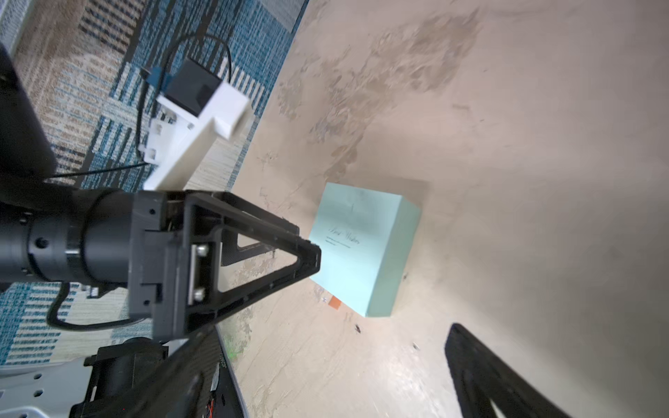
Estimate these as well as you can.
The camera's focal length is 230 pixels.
Question: The larger mint-green box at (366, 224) sideways from the fingers: how far?
Options: 0.03 meters right | 0.03 meters left
Answer: 0.03 meters right

Question: Looking down the gripper's axis, how far ahead of the tips is the larger mint-green box?
Options: 0.11 meters | 0.06 meters
Answer: 0.11 meters

